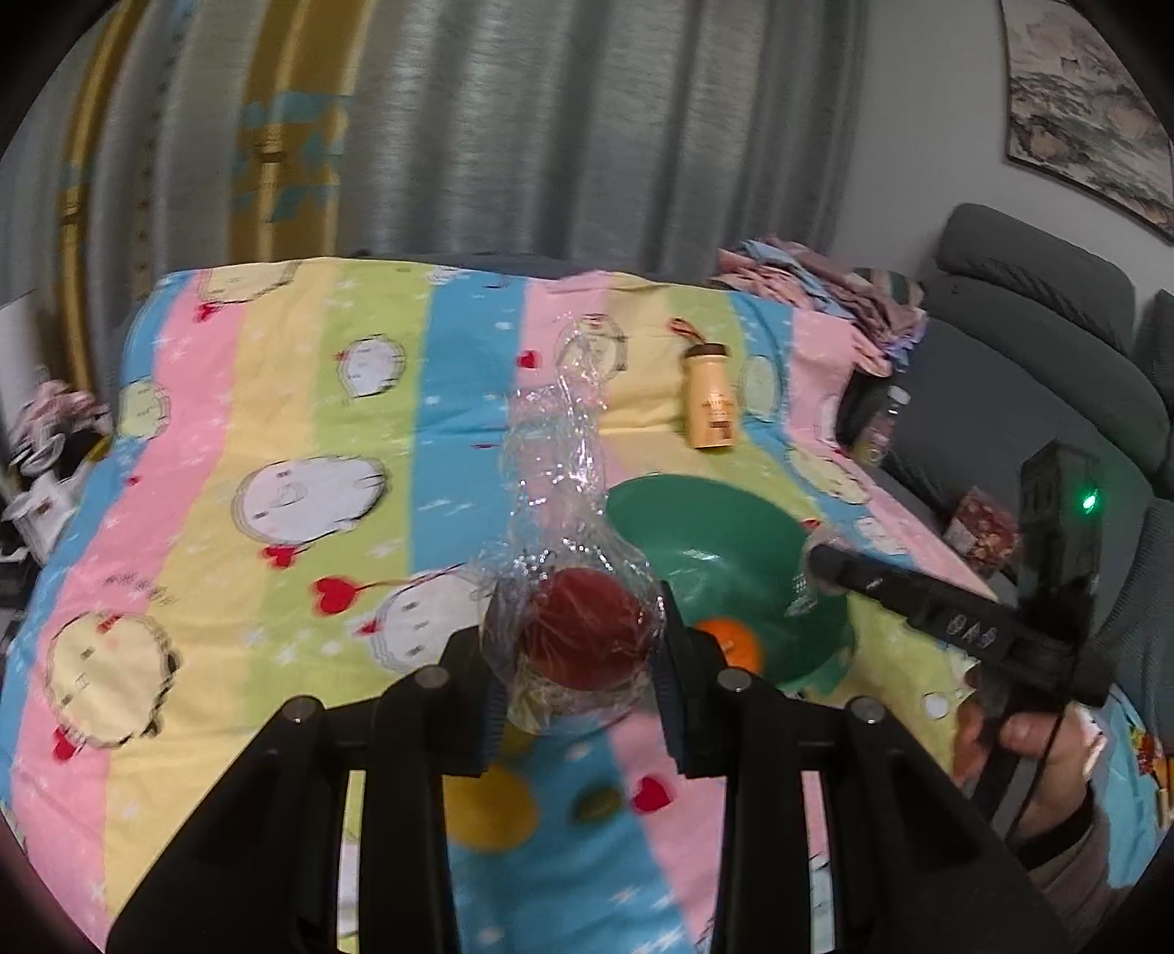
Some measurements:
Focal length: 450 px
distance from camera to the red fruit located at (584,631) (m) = 0.10
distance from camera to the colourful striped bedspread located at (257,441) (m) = 0.43
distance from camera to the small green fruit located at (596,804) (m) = 0.21
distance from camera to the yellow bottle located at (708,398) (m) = 0.57
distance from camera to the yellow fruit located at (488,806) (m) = 0.19
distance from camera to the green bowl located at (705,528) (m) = 0.39
